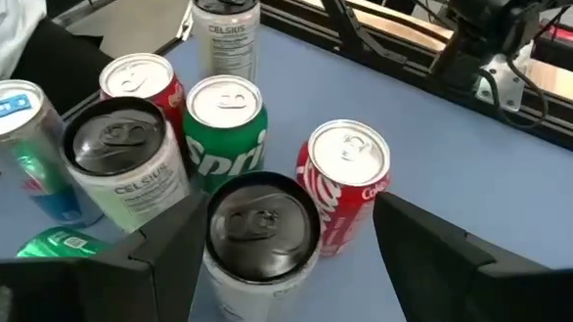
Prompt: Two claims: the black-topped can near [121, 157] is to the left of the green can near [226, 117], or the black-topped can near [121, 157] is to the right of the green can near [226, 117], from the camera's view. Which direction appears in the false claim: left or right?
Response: right

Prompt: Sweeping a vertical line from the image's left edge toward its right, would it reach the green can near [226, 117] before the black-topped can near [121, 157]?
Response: no

